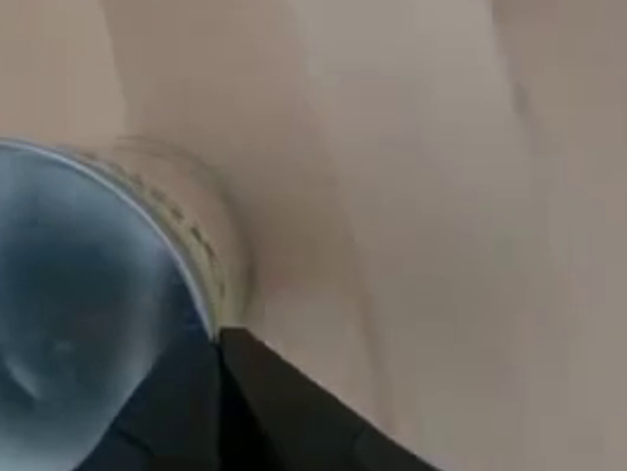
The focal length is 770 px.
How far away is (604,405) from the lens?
0.667 ft

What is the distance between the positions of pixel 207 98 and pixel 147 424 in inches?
5.42

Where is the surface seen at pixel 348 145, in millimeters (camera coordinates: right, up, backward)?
(8, 23, -199)

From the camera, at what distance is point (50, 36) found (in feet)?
0.643

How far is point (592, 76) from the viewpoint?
199mm

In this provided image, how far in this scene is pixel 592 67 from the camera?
0.651ft

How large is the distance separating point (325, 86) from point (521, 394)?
9.0 cm

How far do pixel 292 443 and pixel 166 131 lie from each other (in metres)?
0.140

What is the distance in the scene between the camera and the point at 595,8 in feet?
0.648

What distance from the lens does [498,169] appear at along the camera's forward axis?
200 mm

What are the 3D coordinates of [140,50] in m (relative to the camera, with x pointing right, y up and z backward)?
(-0.045, 0.048, -0.197)

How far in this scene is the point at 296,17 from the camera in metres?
0.197

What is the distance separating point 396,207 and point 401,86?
0.030 metres

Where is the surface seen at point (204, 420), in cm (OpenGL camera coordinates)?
(-1.1, -1.8, -7.4)

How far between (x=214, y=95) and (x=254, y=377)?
125mm

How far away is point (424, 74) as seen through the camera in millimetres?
198

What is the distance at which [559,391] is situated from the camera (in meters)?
0.203

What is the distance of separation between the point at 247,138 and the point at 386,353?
0.065 meters
